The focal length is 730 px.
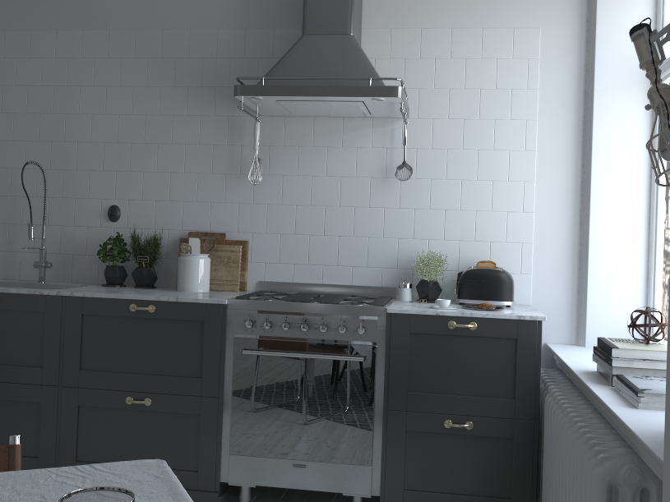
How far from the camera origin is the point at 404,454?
342 centimetres

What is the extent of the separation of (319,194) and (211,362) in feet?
3.73

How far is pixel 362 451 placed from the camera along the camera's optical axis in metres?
3.46

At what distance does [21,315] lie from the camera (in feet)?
12.2

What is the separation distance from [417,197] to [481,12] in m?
1.07

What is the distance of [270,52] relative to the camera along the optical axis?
4136 millimetres

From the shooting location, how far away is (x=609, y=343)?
2.87 meters

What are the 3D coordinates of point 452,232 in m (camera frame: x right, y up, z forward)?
(0.64, 0.10, 3.99)

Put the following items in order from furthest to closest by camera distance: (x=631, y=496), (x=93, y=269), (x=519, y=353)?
(x=93, y=269) → (x=519, y=353) → (x=631, y=496)

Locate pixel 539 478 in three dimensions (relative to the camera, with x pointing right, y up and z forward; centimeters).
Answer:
(96, -107, 344)

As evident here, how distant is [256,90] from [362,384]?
1509mm

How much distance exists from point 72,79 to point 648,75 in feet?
11.6

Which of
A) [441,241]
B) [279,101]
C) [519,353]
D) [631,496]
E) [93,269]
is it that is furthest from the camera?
[93,269]

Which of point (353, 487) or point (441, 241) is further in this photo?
point (441, 241)

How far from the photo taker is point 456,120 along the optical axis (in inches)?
156

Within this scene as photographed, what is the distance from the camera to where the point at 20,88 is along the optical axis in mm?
4374

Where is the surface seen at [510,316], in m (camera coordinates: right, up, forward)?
(0.80, -0.30, 3.34)

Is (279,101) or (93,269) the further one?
(93,269)

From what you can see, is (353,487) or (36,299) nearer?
(353,487)

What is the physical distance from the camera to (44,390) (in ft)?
12.1

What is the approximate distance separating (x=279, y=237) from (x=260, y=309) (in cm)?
70

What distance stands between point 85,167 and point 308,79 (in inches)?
62.7

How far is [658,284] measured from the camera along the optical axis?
3.68 meters
